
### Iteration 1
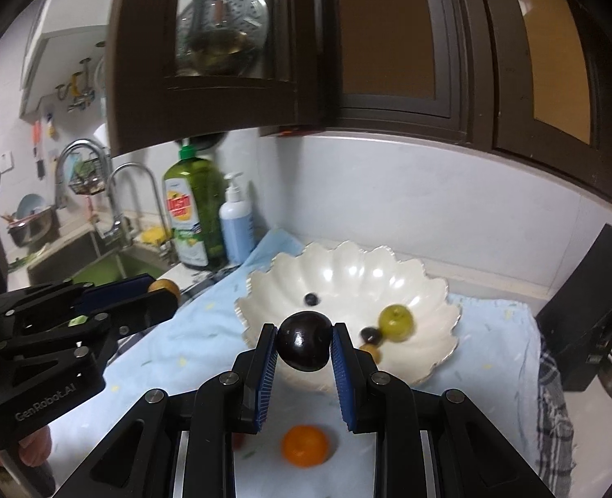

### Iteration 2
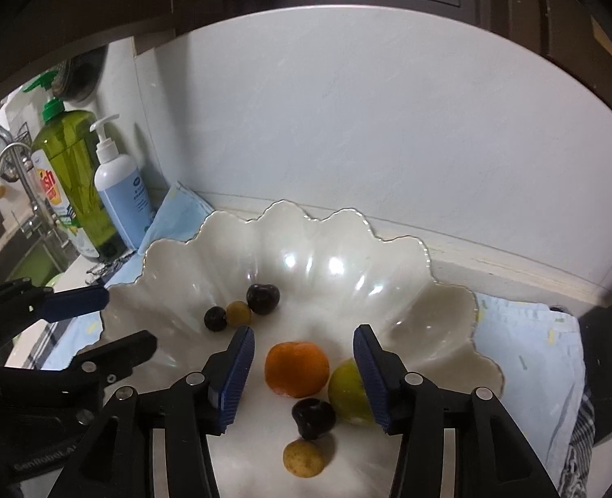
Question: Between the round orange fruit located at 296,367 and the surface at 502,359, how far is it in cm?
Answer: 18.7 cm

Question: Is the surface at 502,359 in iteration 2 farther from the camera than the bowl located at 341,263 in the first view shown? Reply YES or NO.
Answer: NO

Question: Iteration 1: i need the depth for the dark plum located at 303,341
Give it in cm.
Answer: 10.3 cm

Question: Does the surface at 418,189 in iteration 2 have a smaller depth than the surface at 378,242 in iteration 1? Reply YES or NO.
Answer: YES

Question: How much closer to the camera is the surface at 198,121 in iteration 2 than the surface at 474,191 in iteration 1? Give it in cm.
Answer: 10.2 cm

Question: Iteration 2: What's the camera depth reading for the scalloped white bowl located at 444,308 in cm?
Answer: 15.7 cm

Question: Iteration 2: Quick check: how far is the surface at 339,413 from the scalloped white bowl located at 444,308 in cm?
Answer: 10.2 cm

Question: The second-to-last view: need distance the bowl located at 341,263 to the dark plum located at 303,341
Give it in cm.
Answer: 32.4 cm

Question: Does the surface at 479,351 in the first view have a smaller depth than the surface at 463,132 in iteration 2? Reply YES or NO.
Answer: NO

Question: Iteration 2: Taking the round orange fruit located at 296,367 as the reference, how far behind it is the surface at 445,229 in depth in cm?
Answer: 6.6 cm

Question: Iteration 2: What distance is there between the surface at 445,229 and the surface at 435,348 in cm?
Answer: 11.2 cm

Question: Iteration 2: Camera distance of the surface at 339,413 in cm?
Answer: 13.2 cm

